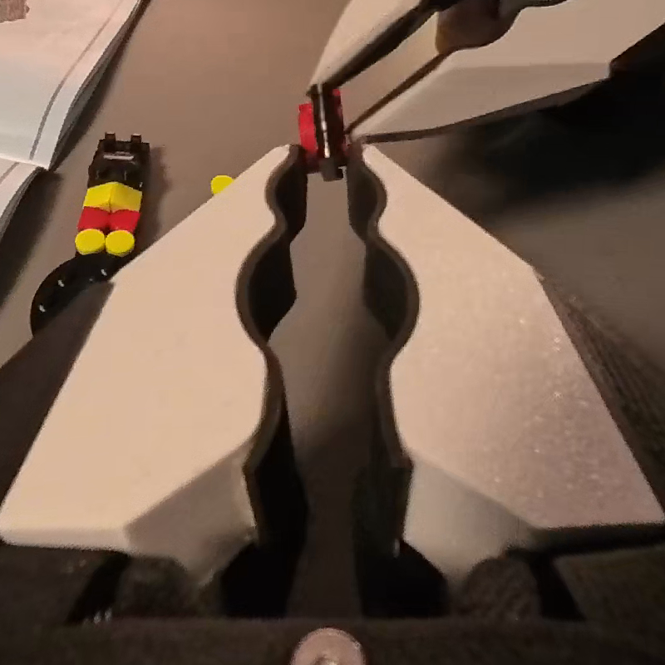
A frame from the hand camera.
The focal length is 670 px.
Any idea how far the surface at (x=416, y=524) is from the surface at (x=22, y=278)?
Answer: I'd say 6.0 in.
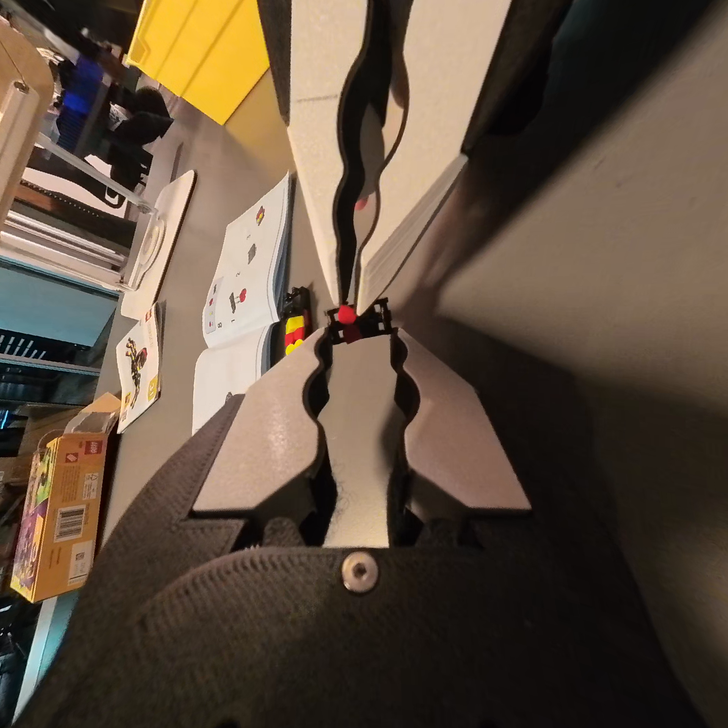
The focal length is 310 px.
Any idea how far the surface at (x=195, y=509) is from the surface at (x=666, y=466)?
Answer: I'd say 4.9 in.
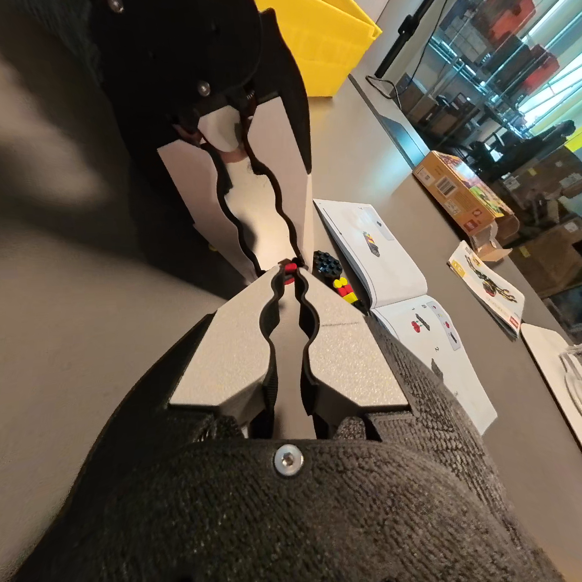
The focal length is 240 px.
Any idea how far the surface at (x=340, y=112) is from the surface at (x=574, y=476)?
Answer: I'd say 22.7 in.
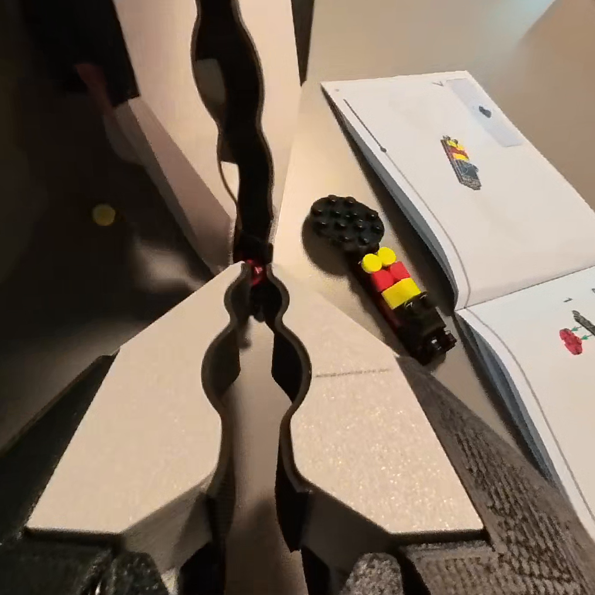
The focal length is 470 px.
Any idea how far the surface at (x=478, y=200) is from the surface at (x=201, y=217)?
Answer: I'd say 5.5 in.
